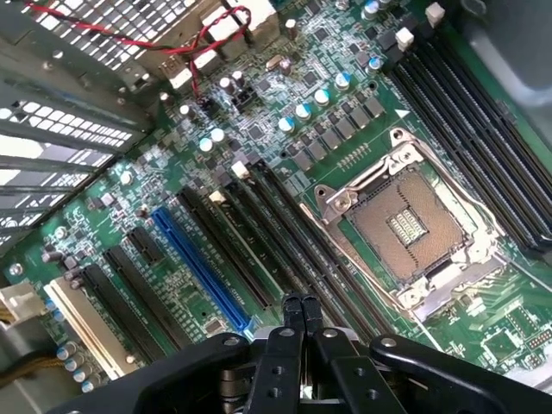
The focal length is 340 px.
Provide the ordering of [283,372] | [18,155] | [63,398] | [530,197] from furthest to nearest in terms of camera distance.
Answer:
[63,398] > [530,197] > [18,155] > [283,372]

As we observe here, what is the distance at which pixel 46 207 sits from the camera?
214 mm

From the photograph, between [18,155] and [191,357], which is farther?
[18,155]

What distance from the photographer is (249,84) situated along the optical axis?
0.208 m

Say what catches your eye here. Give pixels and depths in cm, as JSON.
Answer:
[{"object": "empty processor socket", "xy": [413, 226], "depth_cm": 20.5}]

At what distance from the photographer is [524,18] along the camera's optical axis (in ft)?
0.522

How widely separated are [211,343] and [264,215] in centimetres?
11.6

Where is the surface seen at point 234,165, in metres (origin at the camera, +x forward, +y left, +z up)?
(0.194, 0.023, 0.026)

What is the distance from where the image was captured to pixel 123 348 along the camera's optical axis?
0.223m

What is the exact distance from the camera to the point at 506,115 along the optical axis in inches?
7.73

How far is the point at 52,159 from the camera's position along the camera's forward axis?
0.174 m

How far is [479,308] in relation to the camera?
20.4 centimetres

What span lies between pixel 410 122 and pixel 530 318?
13.8 centimetres

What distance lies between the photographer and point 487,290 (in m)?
0.202

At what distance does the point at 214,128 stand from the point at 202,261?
0.273 feet

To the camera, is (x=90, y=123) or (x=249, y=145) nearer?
(x=90, y=123)

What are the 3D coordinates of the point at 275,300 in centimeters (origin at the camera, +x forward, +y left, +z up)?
(21.4, 0.0, -5.7)

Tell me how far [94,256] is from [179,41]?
0.146 m
